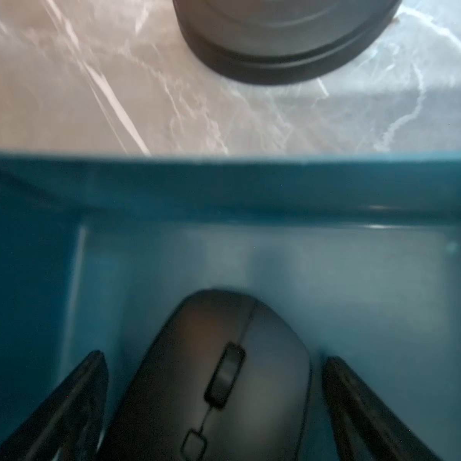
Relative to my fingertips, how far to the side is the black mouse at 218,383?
0.003 m left
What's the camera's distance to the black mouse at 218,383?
0.081 m
